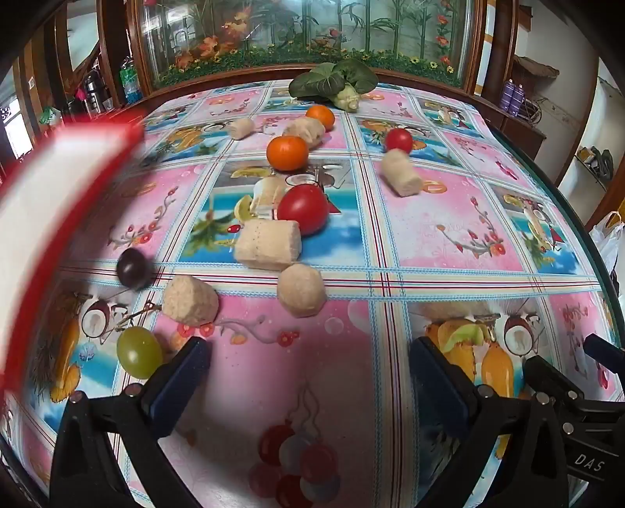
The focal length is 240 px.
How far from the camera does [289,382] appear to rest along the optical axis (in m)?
0.10

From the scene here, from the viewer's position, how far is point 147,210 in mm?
176

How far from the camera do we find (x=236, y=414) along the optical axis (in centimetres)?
9.1

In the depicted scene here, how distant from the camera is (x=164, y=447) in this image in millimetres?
76

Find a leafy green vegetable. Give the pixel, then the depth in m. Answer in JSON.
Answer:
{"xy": [335, 84], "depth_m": 0.277}

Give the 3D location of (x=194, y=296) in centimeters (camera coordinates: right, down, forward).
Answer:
(-5.3, 1.3, 10.1)

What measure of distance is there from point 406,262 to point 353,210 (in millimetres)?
55

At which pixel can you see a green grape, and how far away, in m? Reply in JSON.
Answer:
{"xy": [139, 353], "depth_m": 0.086}

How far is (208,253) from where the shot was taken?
0.14 meters

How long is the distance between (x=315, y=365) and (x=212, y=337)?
54 millimetres

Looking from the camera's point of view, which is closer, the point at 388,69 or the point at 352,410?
the point at 352,410

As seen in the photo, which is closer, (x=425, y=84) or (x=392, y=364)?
(x=392, y=364)

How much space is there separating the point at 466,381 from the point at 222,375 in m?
0.10

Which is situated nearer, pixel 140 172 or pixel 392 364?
pixel 392 364

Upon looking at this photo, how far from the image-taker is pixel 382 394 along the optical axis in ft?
0.32

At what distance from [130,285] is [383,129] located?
321 mm

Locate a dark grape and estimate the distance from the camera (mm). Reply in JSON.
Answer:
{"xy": [132, 268], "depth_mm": 116}

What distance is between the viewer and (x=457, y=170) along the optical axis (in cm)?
21.4

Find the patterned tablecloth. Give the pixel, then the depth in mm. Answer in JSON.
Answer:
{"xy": [429, 218], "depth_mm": 165}

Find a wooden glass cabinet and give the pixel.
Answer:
(305, 35)

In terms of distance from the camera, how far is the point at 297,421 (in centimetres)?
9.0

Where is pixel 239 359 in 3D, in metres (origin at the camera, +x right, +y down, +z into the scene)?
(-0.033, 0.043, 0.107)
